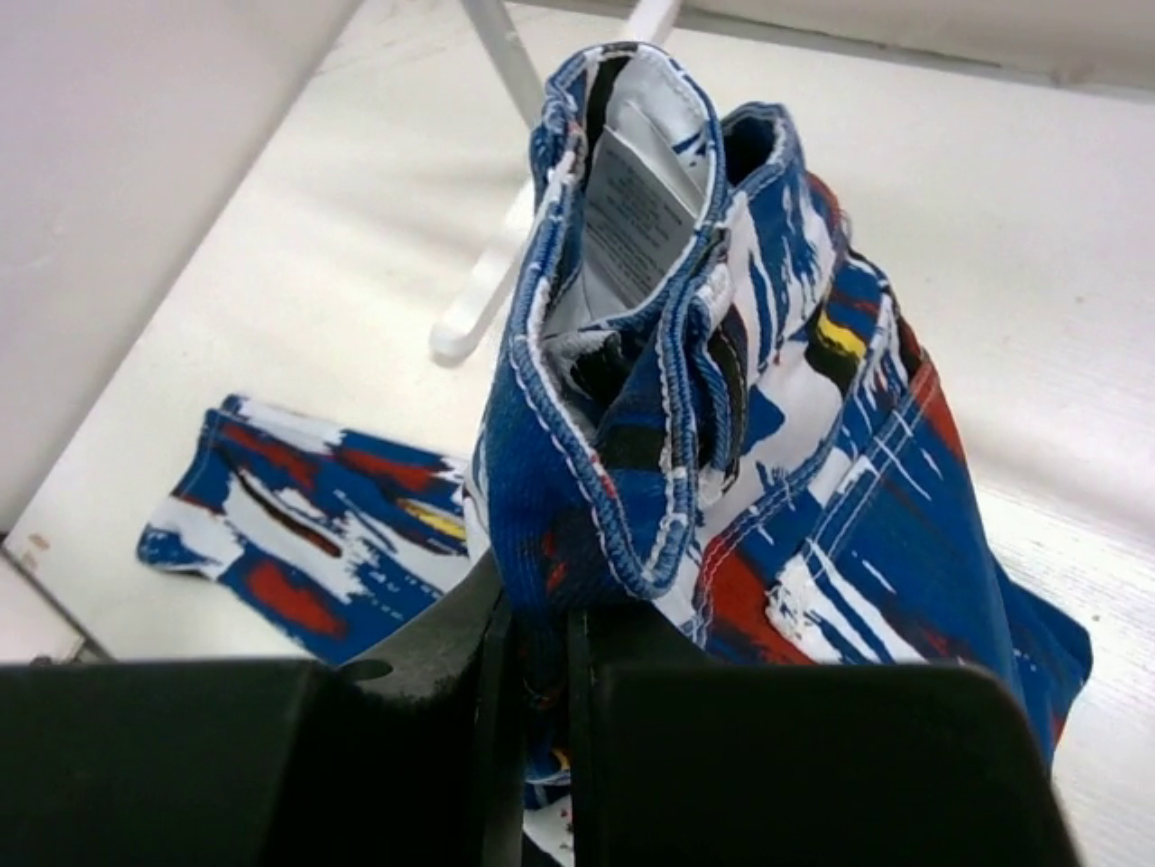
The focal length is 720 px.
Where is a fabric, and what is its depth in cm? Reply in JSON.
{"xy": [331, 524], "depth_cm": 55.3}
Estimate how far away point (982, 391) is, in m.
0.428
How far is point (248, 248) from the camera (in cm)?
69.5
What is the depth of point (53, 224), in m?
0.623
